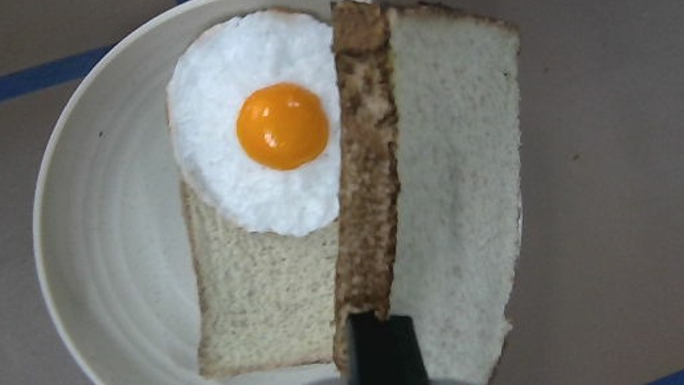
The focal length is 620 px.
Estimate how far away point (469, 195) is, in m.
0.164
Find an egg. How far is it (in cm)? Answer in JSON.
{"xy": [283, 126], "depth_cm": 24.2}
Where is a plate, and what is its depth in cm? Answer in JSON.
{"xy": [80, 252], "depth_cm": 25.2}
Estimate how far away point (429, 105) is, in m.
0.153
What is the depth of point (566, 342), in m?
0.302
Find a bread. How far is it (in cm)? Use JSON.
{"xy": [454, 197], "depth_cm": 16.2}
